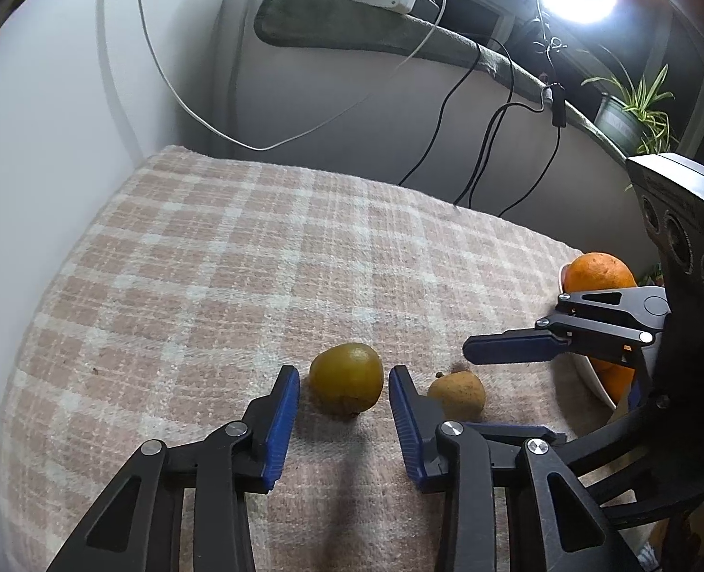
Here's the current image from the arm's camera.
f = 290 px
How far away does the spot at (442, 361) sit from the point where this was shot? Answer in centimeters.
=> The spot at (442, 361) sits about 16.1 centimeters away.
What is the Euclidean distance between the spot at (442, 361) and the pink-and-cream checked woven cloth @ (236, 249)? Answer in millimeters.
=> Just about 143 millimeters.
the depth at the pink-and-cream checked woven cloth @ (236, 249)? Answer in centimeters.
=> 17.4 centimeters.
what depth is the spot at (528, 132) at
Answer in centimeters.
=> About 35.1 centimeters.
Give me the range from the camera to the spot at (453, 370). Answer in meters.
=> Approximately 0.158 meters.
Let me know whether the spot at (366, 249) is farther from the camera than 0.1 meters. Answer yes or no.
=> Yes.
